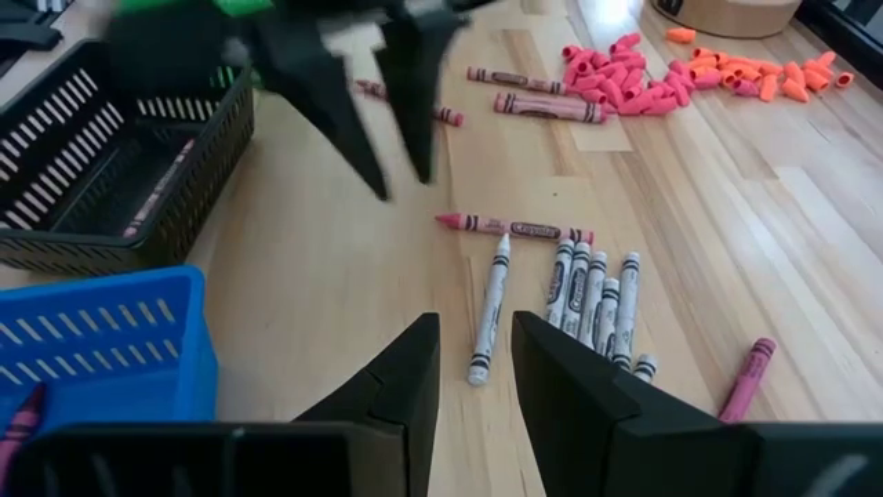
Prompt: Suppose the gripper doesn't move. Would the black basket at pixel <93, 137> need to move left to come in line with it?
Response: No.

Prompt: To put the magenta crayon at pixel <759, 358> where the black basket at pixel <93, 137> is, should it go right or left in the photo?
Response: Left.

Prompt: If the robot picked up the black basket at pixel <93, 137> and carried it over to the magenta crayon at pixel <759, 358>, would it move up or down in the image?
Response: Down.

